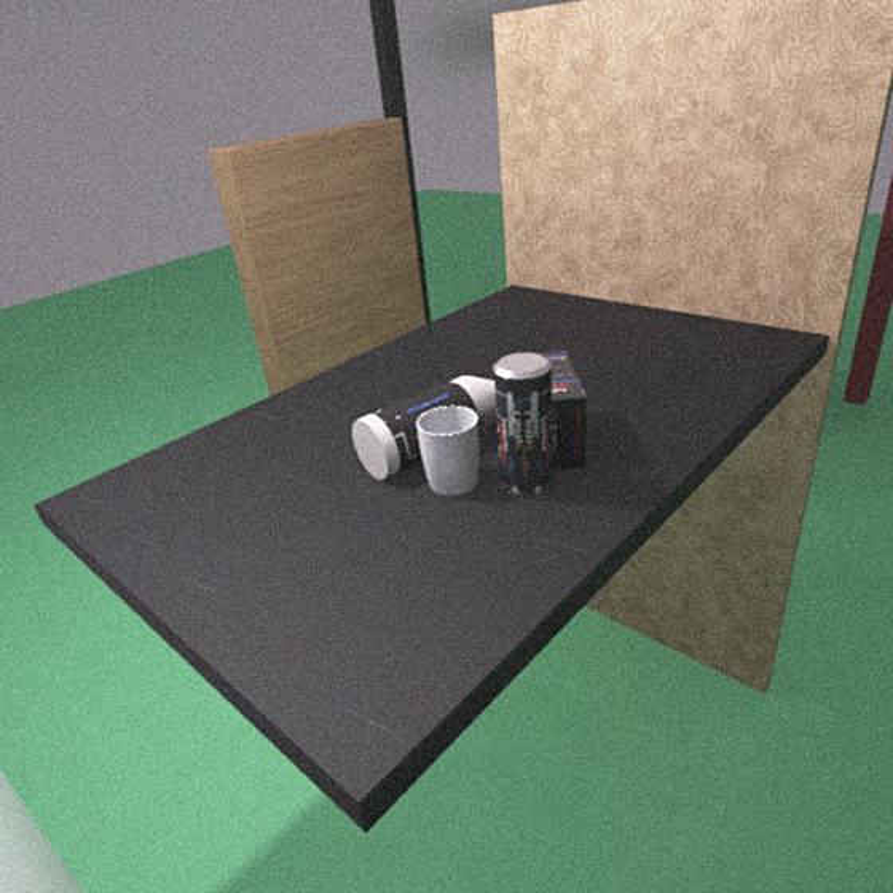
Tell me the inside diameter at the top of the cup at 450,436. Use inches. 2.3 inches.
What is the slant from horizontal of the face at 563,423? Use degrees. 90°.
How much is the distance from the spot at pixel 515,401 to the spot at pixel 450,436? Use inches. 2.9 inches.
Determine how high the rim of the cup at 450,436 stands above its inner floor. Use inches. 2.6 inches.
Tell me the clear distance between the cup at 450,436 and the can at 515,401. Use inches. 0.8 inches.
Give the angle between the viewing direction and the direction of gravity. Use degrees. 60°.
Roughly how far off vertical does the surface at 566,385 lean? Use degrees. 90°.
